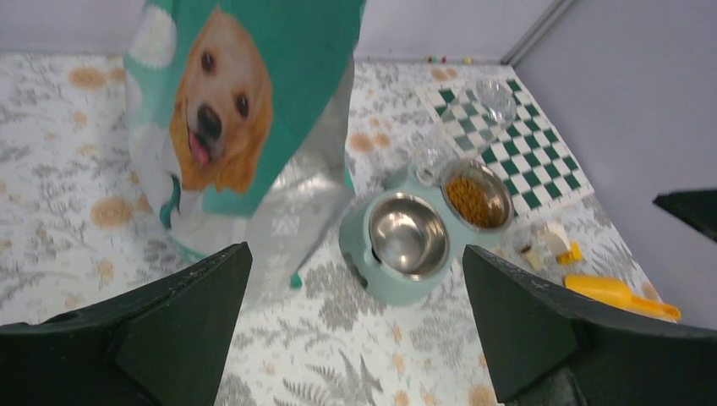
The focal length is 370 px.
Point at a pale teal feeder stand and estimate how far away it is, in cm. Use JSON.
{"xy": [404, 232], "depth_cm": 52.3}
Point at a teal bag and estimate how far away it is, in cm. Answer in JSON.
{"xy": [240, 63], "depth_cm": 19.0}
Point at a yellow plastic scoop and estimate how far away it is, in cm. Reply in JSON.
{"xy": [605, 289], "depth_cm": 60.0}
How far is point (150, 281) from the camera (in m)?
0.395
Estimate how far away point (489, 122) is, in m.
0.413
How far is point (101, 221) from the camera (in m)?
0.404
